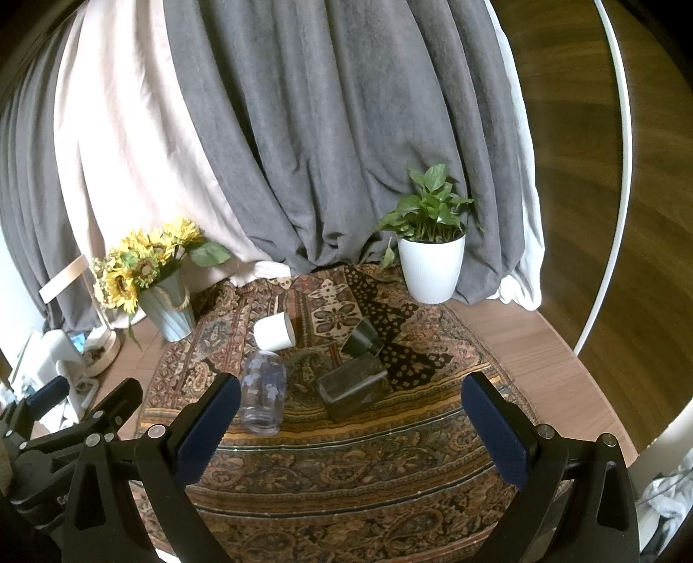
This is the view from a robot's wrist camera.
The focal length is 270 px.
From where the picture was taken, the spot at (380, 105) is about 43.6 centimeters away.
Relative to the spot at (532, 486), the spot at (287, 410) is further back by 33.5 centimeters.
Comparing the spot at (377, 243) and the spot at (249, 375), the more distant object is the spot at (377, 243).
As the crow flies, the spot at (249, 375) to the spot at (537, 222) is 58.9 centimeters.
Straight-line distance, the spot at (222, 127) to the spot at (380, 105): 31.8 centimeters.
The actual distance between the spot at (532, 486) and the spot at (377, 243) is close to 61.9 centimeters.
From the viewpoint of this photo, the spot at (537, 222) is 42.5 centimeters away.
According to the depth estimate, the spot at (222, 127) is 40.5 centimeters from the camera.
